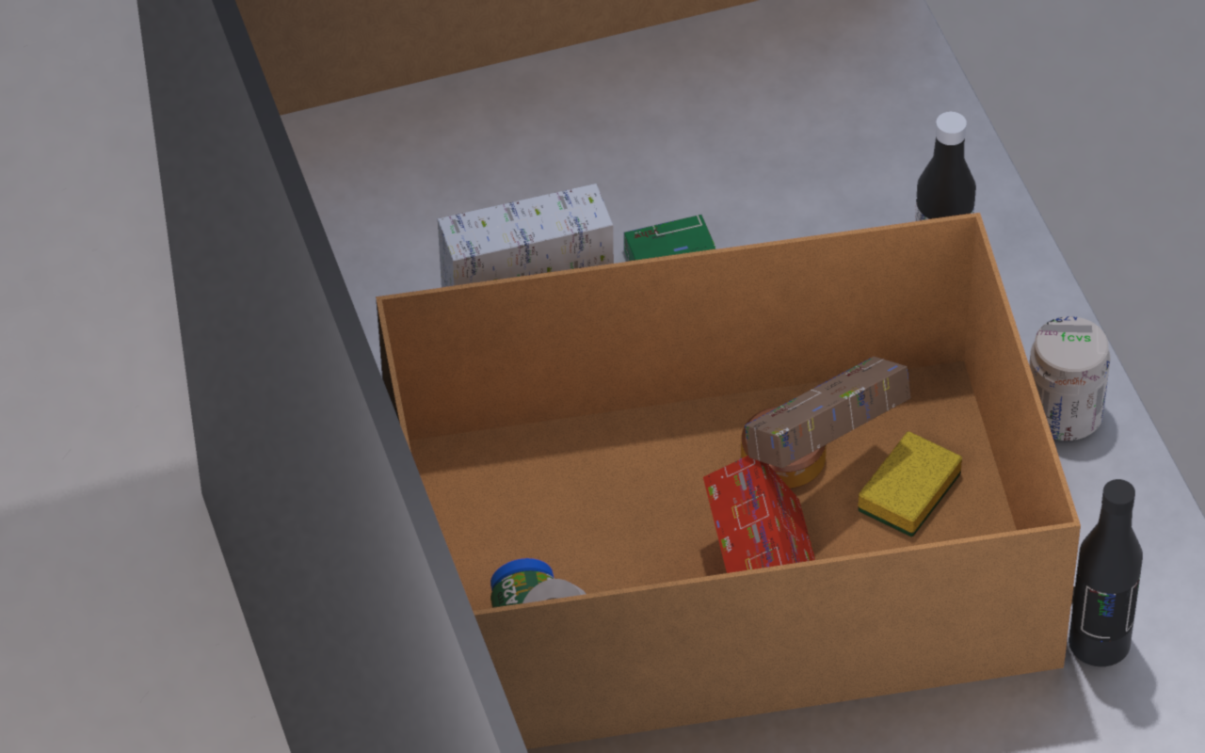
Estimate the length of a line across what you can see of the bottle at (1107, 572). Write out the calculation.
Physical size ≈ 5.9 cm
Endpoints: (1076, 568), (1139, 576)
Apparent size = √((1139 - 1076)² + (576 - 568)²) = 64 px
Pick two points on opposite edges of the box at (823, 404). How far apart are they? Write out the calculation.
Physical size ≈ 5.5 cm
Endpoints: (814, 388), (840, 436)
Apparent size = √((840 - 814)² + (436 - 388)²) = 55 px
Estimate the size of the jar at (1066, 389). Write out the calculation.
Physical size ≈ 12.7 cm
Endpoints: (1061, 440), (1074, 316)
Apparent size = √((1074 - 1061)² + (440 - 316)²) = 125 px
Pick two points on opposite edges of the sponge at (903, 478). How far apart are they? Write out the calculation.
Physical size ≈ 6.9 cm
Endpoints: (883, 463), (937, 504)
Apparent size = √((937 - 883)² + (504 - 463)²) = 68 px
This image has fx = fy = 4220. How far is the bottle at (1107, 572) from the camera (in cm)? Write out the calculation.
Distance from the camera = focal length × physical size / apparent size = 4220 × 5.9 / 64 = 389.0 cm
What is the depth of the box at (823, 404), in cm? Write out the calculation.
Distance from the camera = focal length × physical size / apparent size = 4220 × 5.5 / 55 = 422.0 cm
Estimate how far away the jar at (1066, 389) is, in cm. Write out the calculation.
Distance from the camera = focal length × physical size / apparent size = 4220 × 12.7 / 125 = 428.8 cm
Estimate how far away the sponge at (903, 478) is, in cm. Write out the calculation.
Distance from the camera = focal length × physical size / apparent size = 4220 × 6.9 / 68 = 428.2 cm
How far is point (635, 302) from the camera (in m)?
4.155
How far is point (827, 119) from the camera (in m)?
4.543
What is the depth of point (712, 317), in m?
4.193
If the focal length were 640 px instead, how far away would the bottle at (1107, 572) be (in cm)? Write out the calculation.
Distance from the camera = focal length × physical size / apparent size = 640 × 5.9 / 64 = 59.0 cm
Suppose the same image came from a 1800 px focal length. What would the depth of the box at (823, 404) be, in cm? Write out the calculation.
Distance from the camera = focal length × physical size / apparent size = 1800 × 5.5 / 55 = 180.0 cm
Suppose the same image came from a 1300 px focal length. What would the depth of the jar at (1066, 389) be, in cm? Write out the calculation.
Distance from the camera = focal length × physical size / apparent size = 1300 × 12.7 / 125 = 132.1 cm
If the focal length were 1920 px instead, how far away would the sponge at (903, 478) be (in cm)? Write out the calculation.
Distance from the camera = focal length × physical size / apparent size = 1920 × 6.9 / 68 = 194.8 cm
